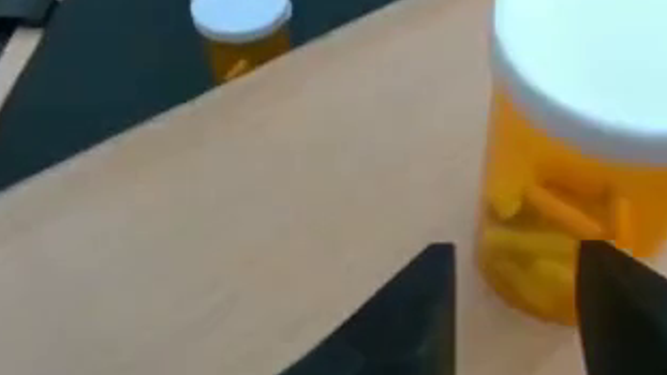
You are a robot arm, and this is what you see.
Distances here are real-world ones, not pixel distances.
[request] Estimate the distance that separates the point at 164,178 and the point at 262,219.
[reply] About 27 millimetres.
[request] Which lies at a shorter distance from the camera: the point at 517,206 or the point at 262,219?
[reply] Going with the point at 517,206.
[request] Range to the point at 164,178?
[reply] About 173 millimetres from the camera.
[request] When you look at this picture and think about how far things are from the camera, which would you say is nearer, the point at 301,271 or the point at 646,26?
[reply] The point at 646,26, it seems.
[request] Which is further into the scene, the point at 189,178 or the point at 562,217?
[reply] Looks like the point at 189,178.
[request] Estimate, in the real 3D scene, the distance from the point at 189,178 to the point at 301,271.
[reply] It comes to 38 millimetres.
